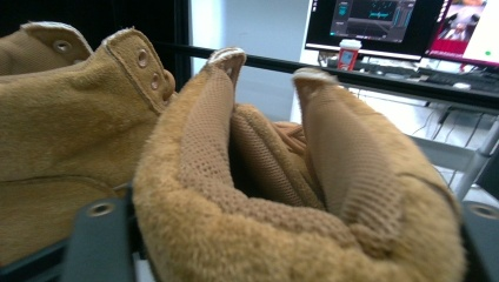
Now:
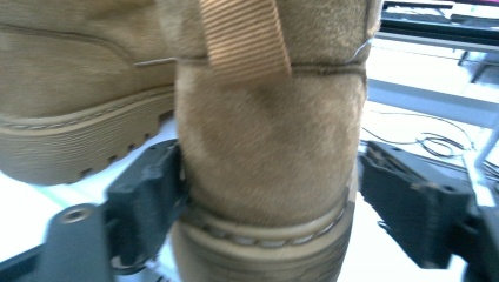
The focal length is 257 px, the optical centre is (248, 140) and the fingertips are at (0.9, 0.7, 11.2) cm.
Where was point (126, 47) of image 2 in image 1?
[103, 176]
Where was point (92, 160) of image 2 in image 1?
out of view
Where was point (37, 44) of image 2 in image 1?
out of view
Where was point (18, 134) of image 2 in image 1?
out of view
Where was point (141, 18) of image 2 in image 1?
[125, 140]
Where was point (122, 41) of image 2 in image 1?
[99, 171]
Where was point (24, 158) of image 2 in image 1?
out of view
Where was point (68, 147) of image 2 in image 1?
out of view
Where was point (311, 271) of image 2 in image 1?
out of view
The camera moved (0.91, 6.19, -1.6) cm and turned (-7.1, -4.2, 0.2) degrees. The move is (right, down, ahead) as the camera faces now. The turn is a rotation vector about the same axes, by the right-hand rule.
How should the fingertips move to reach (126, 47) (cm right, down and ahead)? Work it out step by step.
Same point in image 1: (103, 176)
Lens distortion: small
With the camera's turn undone = (103, 176) rotated by (7.1, 4.2, -0.2) degrees = (128, 144)
Parallax in y = 144 − 47 = 97 px
Pixels from centre = 144 − 140 = 4 px
Depth = (focal length × move down − pixels from centre × move ahead) ÷ parallax = (257 × 6.19 − 4 × (-1.6)) ÷ 97 = (1590.83 − (-6.4)) ÷ 97 = 1597.23 ÷ 97 = 16.5 cm
Right of the camera = (x − centre x) × depth ÷ focal length = (126 − 248) × 16.5 ÷ 257 = -7.8 cm
Down from the camera = (y − centre y) × depth ÷ focal length = (47 − 140) × 16.5 ÷ 257 = -6.0 cm
From the fingertips = (right, down, depth) − fingertips = (-7.8, -6.0, 16.5) − (0.9, 0.7, 11.2) = (-8.7, -6.7, 5.3) cm
Is that point where the fingertips would close? no
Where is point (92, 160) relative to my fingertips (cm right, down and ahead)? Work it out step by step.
Same point in image 1: out of view, so can't triangulate
Depth ≈ 17.5 cm
Right of the camera ≈ -10.8 cm
Down from the camera ≈ 1.4 cm
From the fingertips = (right, down, depth) − fingertips = (-10.8, 1.4, 17.5) − (0.9, 0.7, 11.2) = (-11.7, 0.7, 6.3) cm
Is that point where the fingertips would close? no
